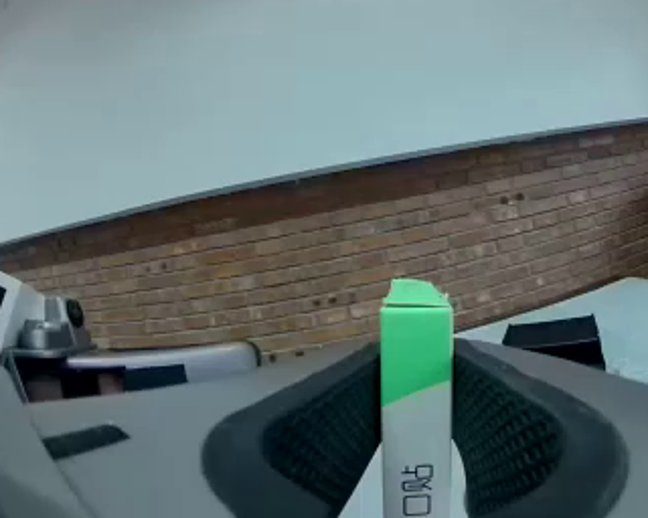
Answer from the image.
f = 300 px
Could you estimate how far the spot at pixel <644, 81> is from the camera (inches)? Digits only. 27.4
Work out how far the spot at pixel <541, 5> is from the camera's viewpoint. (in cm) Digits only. 76.4
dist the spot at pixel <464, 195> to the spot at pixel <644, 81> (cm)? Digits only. 104.1
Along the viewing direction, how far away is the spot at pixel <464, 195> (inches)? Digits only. 40.6
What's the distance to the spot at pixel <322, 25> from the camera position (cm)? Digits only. 93.6
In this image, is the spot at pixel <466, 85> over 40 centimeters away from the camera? yes
